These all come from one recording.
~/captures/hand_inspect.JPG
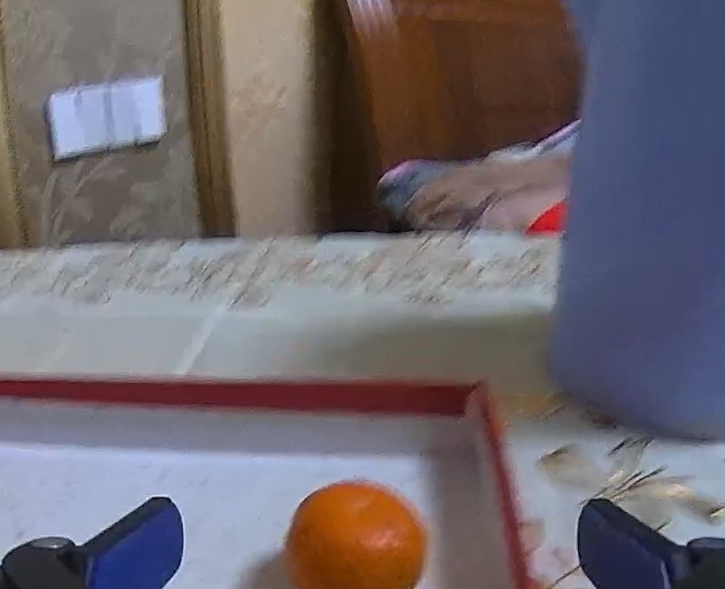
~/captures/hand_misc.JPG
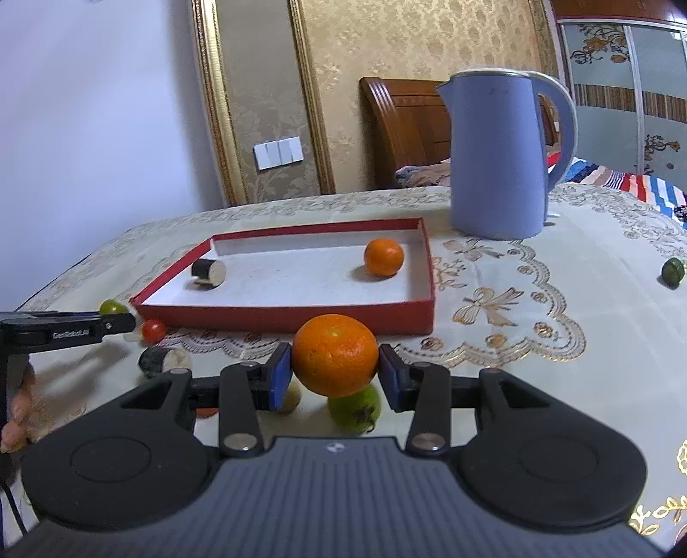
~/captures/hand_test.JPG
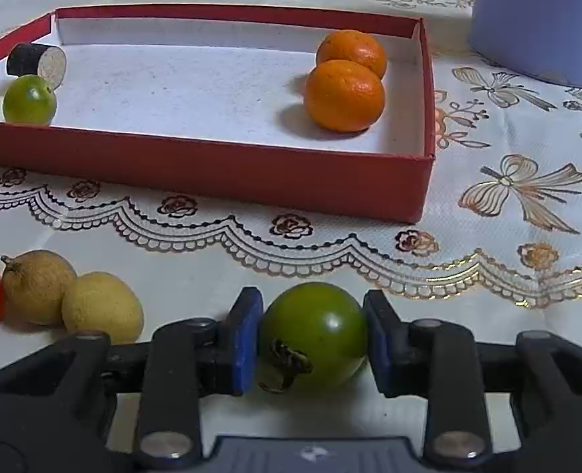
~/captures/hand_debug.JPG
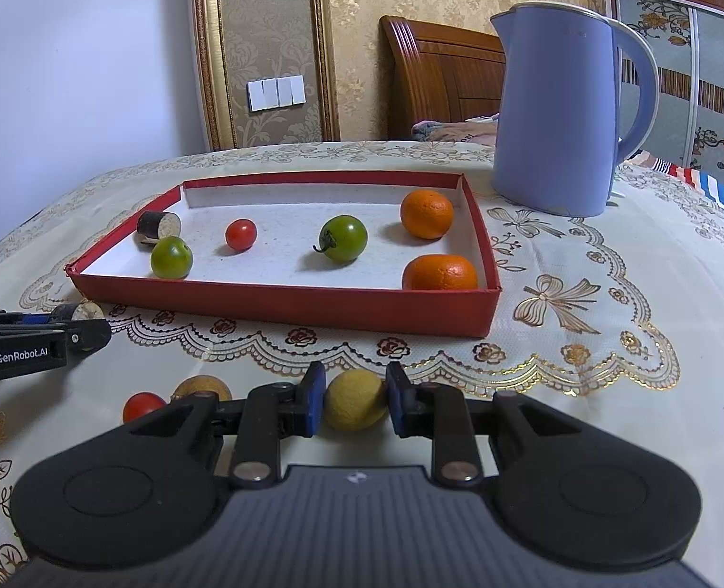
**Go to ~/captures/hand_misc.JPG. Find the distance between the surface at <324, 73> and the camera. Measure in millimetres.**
1107

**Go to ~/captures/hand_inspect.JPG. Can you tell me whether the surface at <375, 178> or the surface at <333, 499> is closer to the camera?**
surface at <333, 499>

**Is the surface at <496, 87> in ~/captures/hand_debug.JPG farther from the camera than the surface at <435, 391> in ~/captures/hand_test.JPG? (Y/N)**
Y

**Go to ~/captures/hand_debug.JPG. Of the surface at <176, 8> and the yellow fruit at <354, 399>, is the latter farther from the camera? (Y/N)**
N

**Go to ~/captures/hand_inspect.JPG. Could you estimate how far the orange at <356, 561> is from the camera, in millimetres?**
182

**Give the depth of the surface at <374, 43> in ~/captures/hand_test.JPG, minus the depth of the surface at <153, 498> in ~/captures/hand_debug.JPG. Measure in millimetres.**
244

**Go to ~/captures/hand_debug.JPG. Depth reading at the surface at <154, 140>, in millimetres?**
841

